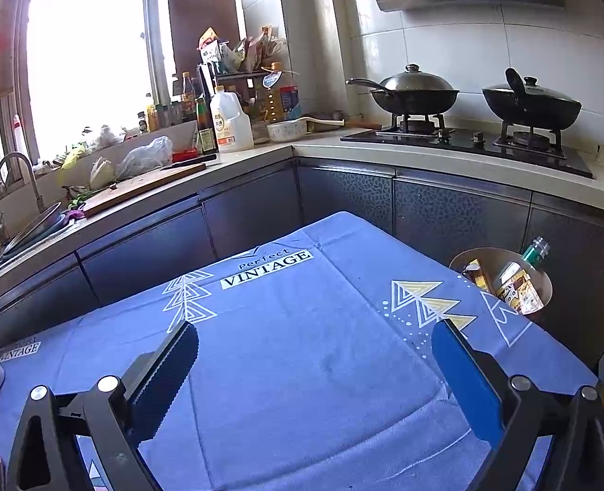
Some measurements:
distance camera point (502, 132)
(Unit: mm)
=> 646 millimeters
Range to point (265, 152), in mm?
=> 870 millimeters
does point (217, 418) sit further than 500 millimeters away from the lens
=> no
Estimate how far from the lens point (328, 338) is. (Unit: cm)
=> 34.3 centimeters
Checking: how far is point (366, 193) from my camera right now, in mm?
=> 810 millimeters
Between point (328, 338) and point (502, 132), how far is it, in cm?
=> 77.7 centimeters
